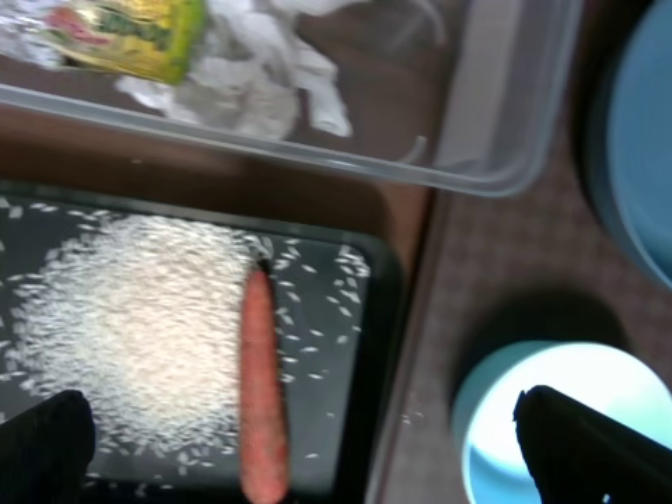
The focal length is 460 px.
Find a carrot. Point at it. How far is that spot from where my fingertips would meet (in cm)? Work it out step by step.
Where the fingertips would meet: pixel (297, 413), depth ≈ 9.5 cm
Carrot: pixel (262, 420), depth ≈ 24.4 cm
Ahead = object depth − fingertip depth = 24.4 − 9.5 = 14.9 cm
Right of the fingertips ≈ -2.0 cm
Down from the fingertips ≈ 5.7 cm
Distance = √(ahead² + right² + down²) = √(14.9² + (-2.0)² + 5.7²) = 16.1 cm
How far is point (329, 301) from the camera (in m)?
0.266
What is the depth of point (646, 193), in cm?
27.5
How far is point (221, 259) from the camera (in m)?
0.258
